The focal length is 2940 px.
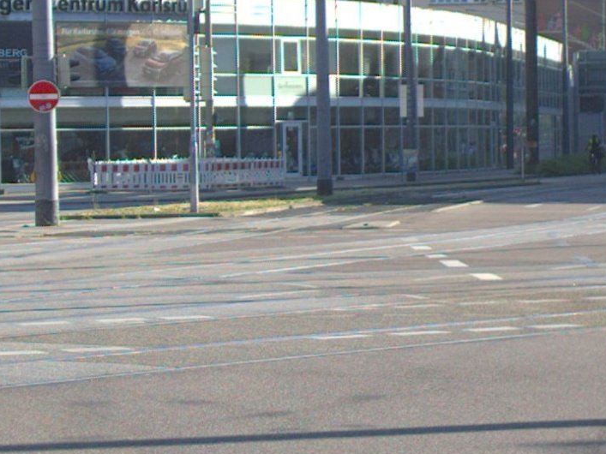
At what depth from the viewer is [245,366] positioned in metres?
20.3

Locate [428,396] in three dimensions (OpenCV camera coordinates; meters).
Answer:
(0.78, 1.05, 18.40)

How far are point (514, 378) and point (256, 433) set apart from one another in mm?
3705

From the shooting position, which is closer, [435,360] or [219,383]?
[219,383]

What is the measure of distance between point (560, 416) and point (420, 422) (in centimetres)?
95

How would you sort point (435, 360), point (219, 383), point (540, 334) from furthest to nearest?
point (540, 334) > point (435, 360) > point (219, 383)

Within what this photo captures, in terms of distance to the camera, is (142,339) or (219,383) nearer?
(219,383)

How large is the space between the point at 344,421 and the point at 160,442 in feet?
5.48

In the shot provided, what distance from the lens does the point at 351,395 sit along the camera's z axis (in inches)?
726

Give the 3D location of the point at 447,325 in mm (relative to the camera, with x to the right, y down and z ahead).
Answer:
(1206, 810, 24511)

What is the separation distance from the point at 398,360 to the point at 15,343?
3546mm

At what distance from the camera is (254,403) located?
17970mm

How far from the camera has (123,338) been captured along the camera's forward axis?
23.3 metres

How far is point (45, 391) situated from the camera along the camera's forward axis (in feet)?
60.3

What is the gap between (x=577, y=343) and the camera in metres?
22.3

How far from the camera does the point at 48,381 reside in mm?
19136

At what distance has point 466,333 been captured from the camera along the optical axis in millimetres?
23241

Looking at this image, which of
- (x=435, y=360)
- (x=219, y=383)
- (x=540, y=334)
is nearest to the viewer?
(x=219, y=383)

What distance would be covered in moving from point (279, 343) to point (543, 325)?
2.69 meters

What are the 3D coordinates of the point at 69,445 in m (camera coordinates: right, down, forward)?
(-1.22, 1.14, 15.37)

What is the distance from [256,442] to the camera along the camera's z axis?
617 inches

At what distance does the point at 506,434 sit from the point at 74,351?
6.21 metres
